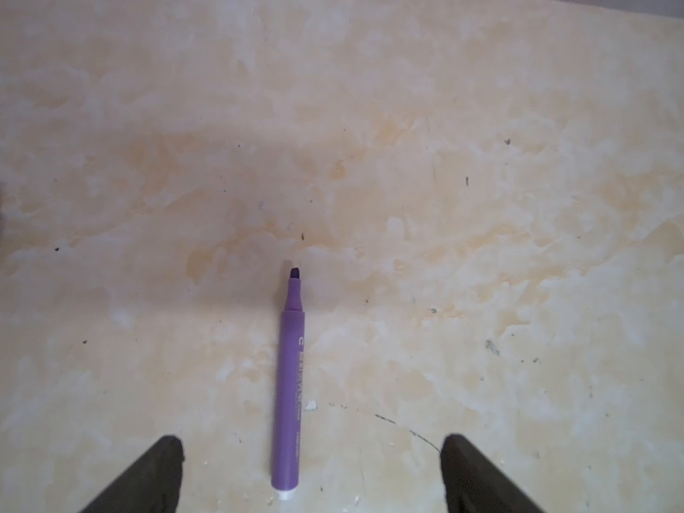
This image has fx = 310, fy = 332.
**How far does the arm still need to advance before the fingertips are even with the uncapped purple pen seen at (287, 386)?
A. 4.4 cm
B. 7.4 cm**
B.

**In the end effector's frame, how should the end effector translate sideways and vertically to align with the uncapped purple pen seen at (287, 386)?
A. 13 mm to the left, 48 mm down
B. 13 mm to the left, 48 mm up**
A.

